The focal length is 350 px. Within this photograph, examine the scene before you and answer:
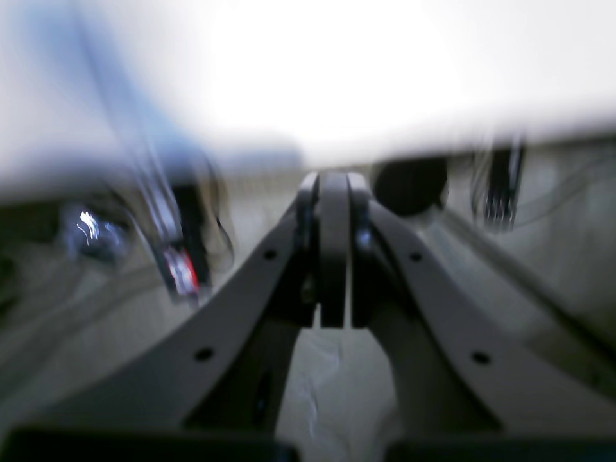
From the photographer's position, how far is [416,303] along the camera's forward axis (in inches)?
2.70

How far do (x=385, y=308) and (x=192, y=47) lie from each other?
10.1 centimetres

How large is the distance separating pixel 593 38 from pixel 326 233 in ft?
0.49

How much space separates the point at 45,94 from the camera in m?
0.12

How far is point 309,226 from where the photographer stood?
0.314 feet

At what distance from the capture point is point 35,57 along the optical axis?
111 mm

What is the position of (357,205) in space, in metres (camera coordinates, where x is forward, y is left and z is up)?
(0.099, -0.014, 0.007)

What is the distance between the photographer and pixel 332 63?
0.410 ft

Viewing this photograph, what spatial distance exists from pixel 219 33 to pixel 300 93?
0.03 meters

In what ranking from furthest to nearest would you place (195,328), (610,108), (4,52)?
(610,108) > (4,52) > (195,328)

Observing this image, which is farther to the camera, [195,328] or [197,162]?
[197,162]

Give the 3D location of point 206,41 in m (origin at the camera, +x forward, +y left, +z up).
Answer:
(0.116, 0.032, 0.061)

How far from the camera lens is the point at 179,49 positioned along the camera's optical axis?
4.58 inches

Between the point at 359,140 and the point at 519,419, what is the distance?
11.3cm

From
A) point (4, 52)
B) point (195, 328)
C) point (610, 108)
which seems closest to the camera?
point (195, 328)

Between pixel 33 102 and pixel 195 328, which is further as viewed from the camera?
pixel 33 102

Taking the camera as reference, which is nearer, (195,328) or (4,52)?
(195,328)

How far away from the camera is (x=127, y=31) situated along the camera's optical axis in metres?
0.11

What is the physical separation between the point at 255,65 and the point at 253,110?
0.01m

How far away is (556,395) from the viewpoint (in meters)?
0.05

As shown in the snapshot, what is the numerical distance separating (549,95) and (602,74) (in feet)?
0.09

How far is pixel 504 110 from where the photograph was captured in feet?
0.47

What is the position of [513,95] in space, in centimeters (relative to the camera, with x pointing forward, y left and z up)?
(14.2, -8.7, 5.7)
